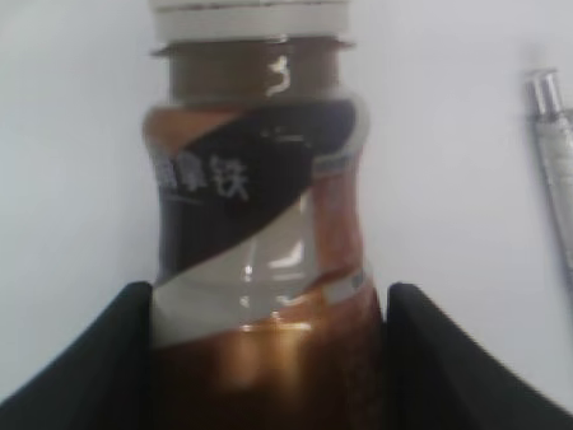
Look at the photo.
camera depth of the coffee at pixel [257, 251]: 0.095 m
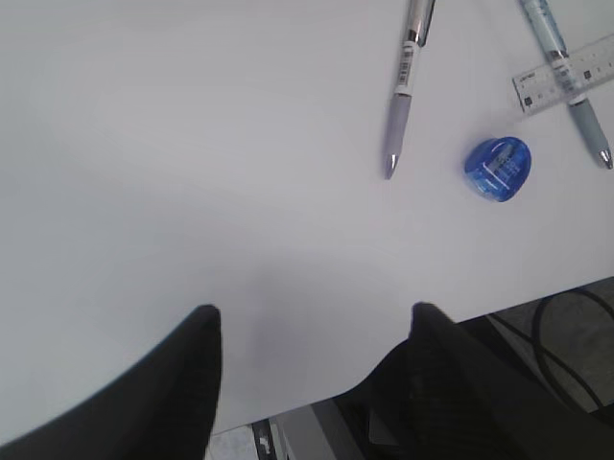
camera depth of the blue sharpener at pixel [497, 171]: 0.315 m
